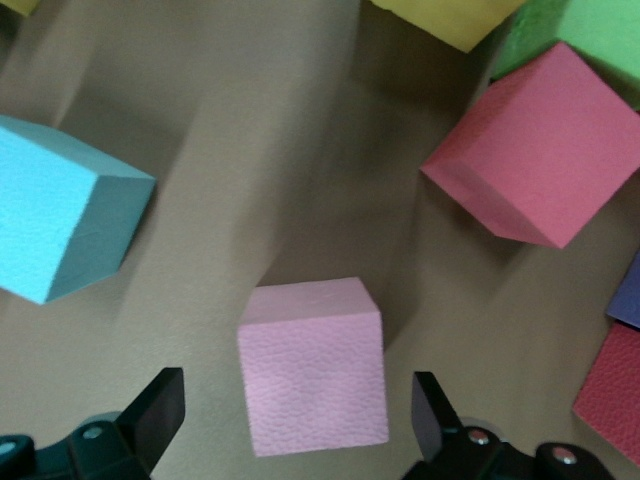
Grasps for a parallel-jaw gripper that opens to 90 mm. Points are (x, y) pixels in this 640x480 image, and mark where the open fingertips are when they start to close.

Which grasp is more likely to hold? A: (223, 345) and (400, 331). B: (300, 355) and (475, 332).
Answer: A

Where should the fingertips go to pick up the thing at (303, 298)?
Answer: [[232, 364], [395, 347]]

